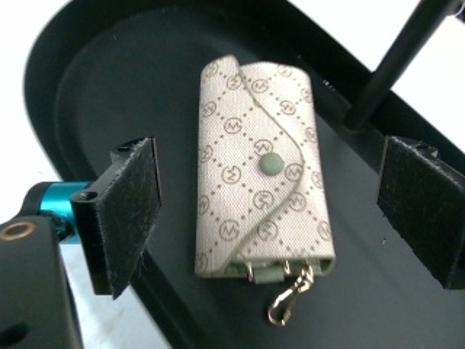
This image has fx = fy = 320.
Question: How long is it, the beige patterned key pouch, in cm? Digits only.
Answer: 10.8

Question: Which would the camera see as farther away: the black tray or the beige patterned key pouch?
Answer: black tray

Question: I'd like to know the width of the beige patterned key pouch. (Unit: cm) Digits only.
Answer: 5.6

